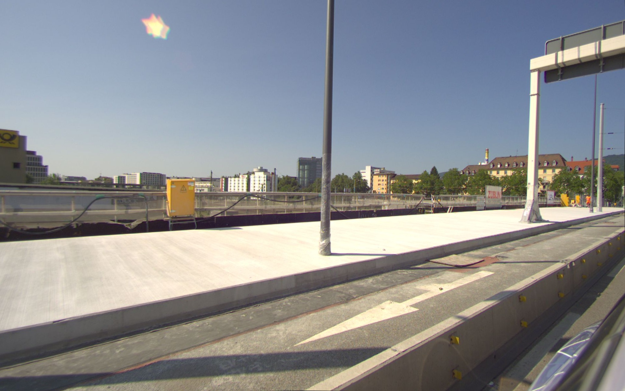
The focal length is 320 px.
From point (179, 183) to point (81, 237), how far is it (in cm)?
277

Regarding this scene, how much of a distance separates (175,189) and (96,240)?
102 inches

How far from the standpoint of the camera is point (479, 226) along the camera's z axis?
12.5 m

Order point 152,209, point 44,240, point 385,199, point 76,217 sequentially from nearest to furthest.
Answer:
point 44,240, point 76,217, point 152,209, point 385,199

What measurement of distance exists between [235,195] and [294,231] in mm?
2806

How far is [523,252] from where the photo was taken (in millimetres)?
8297

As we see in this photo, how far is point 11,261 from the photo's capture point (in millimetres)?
5362

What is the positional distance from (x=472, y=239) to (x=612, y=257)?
2.99 m

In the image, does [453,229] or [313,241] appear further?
[453,229]

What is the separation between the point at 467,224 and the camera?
508 inches

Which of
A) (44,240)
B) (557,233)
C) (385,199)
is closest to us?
(44,240)

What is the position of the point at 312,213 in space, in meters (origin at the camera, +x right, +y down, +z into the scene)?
(0.17, 0.87, 13.46)

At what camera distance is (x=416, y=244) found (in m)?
7.97

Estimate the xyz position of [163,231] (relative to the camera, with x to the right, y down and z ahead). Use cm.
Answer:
(-396, 104, 883)

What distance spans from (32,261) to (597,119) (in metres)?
36.7

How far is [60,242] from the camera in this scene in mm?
6966

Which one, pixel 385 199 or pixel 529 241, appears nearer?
pixel 529 241

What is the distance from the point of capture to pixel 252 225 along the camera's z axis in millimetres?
10601

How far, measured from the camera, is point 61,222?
26.5ft

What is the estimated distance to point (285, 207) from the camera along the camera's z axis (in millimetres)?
12571

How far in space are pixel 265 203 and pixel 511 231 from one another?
8895 millimetres

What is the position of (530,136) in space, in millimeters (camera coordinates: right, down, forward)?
(10813, -2585, 15720)
